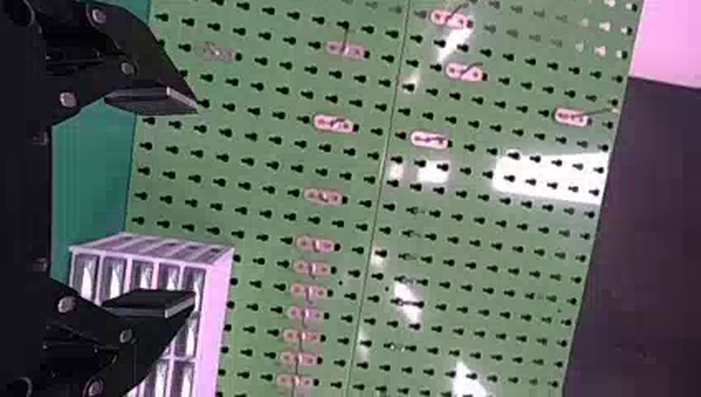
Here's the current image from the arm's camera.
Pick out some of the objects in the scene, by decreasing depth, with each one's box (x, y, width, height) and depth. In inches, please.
- pink pegboard hook: [554, 108, 36, 19], 29.8 in
- pink pegboard hook: [279, 352, 40, 15], 29.8 in
- pink pegboard hook: [288, 306, 36, 17], 29.5 in
- pink pegboard hook: [283, 329, 39, 15], 29.5 in
- green metal pegboard: [127, 0, 513, 397], 29.3 in
- pink pegboard hook: [289, 283, 40, 18], 29.2 in
- pink pegboard hook: [293, 260, 38, 16], 29.1 in
- pink pegboard hook: [410, 131, 40, 20], 29.0 in
- pink pegboard hook: [296, 235, 40, 18], 29.0 in
- pink pegboard hook: [446, 63, 40, 20], 28.9 in
- pink pegboard hook: [304, 189, 40, 18], 28.7 in
- pink pegboard hook: [314, 114, 43, 20], 28.4 in
- pink pegboard hook: [430, 7, 43, 23], 28.4 in
- pink pegboard hook: [326, 41, 41, 19], 28.0 in
- pink pegboard hook: [195, 41, 41, 22], 27.2 in

